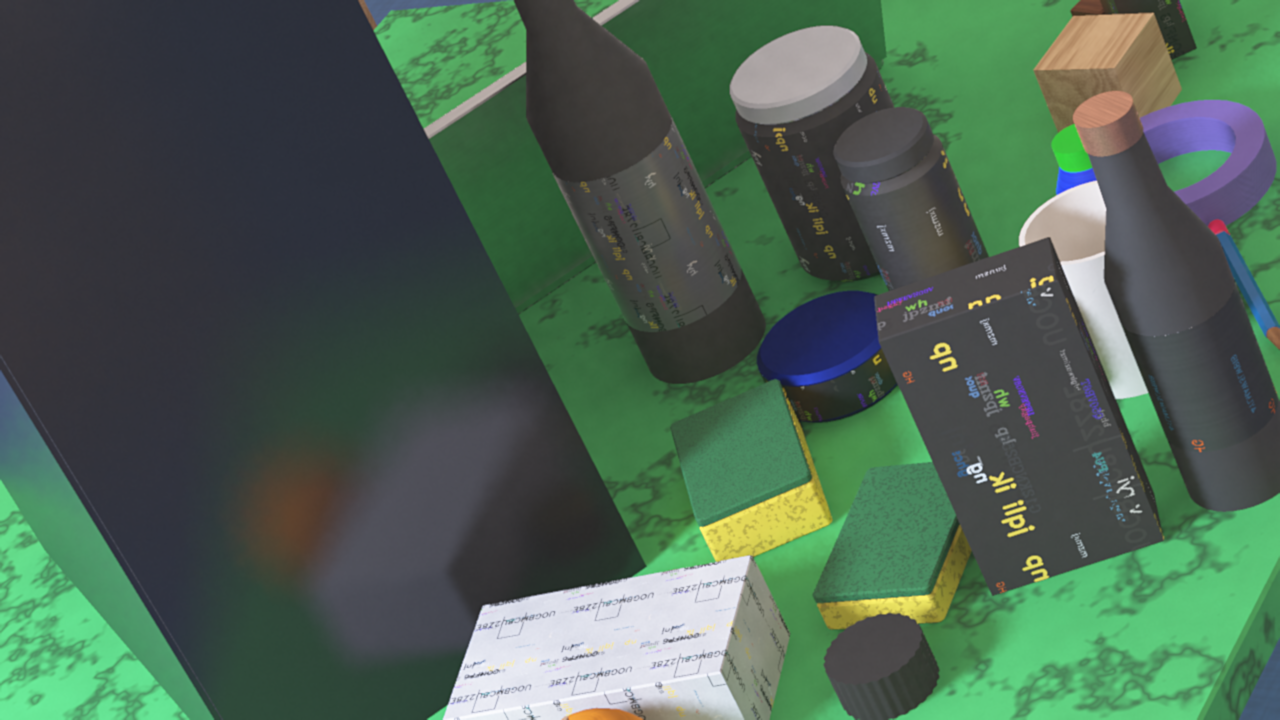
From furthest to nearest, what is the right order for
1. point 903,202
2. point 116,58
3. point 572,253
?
point 572,253 → point 903,202 → point 116,58

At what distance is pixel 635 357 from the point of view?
7.020 feet

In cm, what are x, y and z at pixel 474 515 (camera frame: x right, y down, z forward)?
(-8.9, 8.3, 189.5)

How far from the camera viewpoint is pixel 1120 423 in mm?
1776

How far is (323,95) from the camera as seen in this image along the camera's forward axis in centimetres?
177.3

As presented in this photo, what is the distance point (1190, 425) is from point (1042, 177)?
1.259 ft

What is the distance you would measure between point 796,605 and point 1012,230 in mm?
326

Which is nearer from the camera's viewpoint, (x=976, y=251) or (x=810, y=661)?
(x=810, y=661)

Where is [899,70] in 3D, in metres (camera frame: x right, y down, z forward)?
(0.169, -0.188, 2.295)

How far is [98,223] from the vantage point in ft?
5.707

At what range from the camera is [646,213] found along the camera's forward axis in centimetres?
202.7

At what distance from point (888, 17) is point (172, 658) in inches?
29.48

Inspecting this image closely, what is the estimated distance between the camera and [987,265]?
1.744 metres

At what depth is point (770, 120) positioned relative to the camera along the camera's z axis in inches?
80.75

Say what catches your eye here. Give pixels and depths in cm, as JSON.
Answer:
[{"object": "can", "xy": [828, 357], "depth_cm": 198.9}, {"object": "jar", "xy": [906, 197], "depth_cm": 197.9}]

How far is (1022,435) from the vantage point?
175.9 cm

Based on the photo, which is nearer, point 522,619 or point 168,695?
point 522,619

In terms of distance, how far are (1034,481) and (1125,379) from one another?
0.149 m
